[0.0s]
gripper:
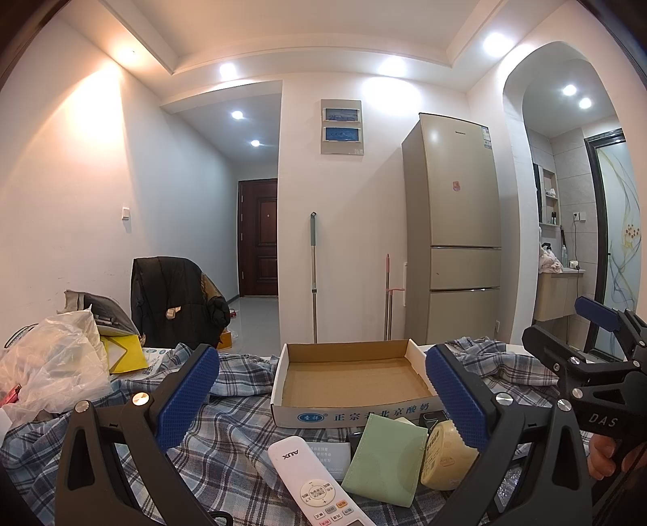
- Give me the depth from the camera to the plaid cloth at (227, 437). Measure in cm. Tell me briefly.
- About 23 cm.
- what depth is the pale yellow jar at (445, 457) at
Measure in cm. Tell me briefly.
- It's about 14 cm away.
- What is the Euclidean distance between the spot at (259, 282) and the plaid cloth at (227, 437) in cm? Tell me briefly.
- I get 433 cm.
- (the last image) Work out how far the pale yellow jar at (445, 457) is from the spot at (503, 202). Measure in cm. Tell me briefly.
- Looks like 196 cm.
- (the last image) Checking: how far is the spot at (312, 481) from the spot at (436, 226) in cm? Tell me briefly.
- Best guess: 136 cm.
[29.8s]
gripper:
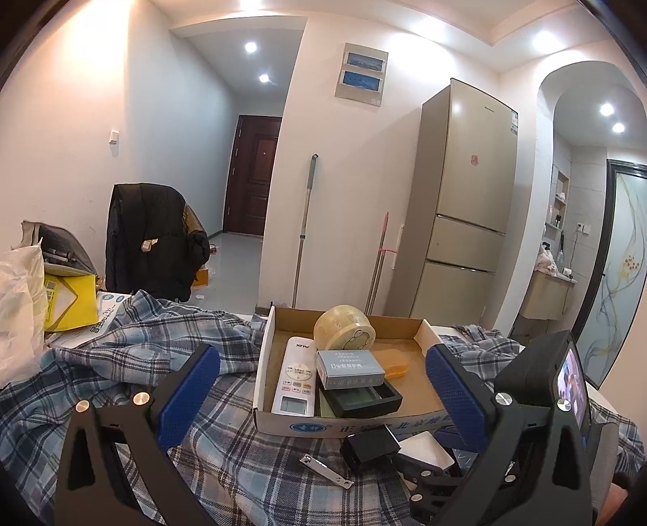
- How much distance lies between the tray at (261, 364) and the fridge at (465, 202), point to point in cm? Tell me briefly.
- Looks like 132 cm.
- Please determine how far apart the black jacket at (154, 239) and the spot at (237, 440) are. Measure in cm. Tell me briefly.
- approx 129 cm
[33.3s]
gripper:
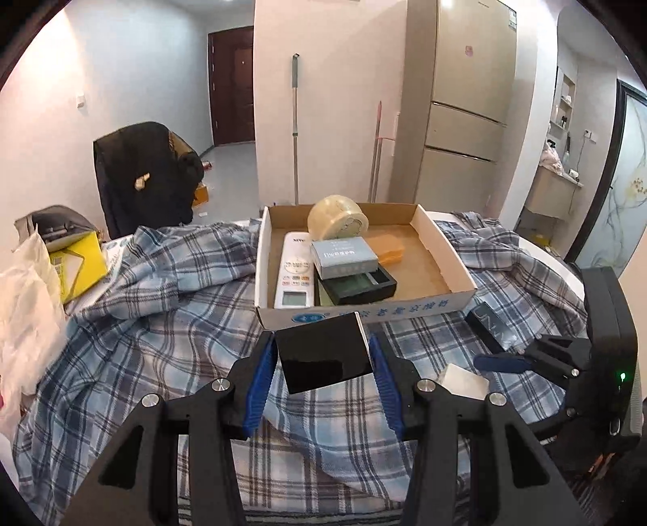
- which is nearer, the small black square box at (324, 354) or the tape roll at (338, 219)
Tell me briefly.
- The small black square box is in front.
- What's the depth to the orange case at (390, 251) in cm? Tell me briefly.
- That's 32 cm.
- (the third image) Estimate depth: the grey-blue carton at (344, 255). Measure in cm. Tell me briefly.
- Estimated at 26 cm.
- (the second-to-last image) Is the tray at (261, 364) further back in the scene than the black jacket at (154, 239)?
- nope
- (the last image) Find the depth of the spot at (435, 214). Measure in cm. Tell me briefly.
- About 46 cm.
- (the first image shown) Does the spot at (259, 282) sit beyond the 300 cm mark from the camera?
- yep
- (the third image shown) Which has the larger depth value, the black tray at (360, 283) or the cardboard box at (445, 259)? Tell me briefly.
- the cardboard box
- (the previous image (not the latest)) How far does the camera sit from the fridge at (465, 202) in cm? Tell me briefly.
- Maybe 114 cm.
